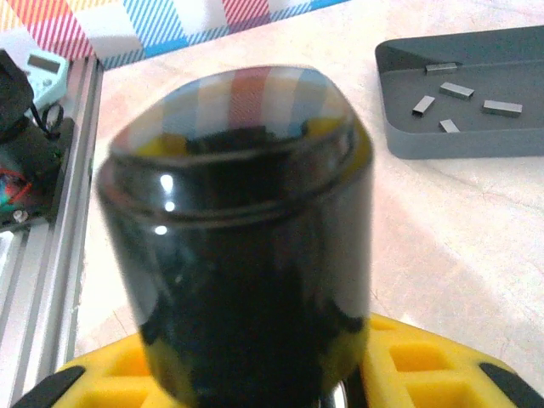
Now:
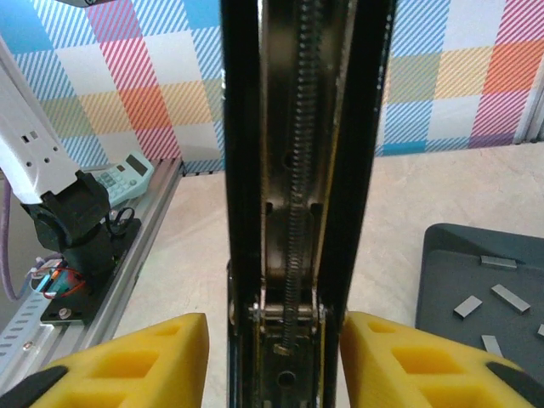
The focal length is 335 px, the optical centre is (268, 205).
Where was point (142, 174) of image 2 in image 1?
[55, 72]
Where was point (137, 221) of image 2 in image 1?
[68, 120]
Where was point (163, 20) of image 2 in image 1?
out of view
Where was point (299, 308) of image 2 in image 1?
moved
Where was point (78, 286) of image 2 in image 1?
[24, 189]
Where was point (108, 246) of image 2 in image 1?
[45, 140]
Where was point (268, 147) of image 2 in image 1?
moved
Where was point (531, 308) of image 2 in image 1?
[475, 92]
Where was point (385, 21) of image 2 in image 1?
moved
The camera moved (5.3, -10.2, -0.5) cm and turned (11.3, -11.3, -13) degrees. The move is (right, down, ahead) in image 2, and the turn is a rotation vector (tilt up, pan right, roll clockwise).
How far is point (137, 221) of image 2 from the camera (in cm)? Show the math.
In image 1: (68, 120)
Lens distortion: small
Without the rotation = (68, 120) rotated by (-11.3, 11.3, 13) degrees = (168, 161)
Parallax in y = 161 - 221 = -60 px
Pixels from centre = 161 - 205 = -44 px
Depth = (focal length * move down - pixels from centre * move ahead) / parallax = (335 * (-10.2) - (-44) * (-0.5)) / (-60) = (-3417 - 22) / (-60) = -3439 / (-60) = 57.3 cm
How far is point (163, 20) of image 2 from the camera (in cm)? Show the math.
In image 1: out of view, so can't triangulate
Depth: about 57.0 cm
